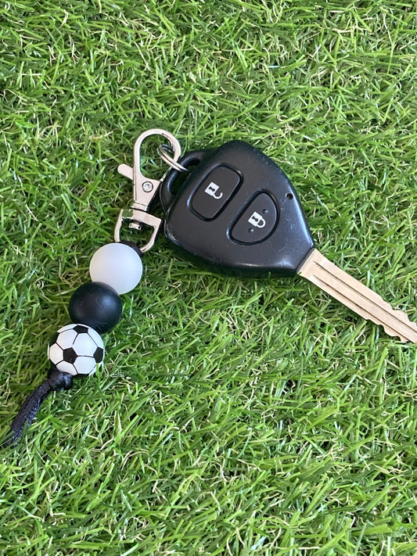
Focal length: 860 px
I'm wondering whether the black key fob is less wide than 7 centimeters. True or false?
true
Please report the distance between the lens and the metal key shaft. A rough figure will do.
26 centimeters.
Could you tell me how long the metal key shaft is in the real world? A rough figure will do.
Best guess, 4 centimeters.
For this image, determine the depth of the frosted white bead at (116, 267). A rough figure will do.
Approximately 25 centimeters.
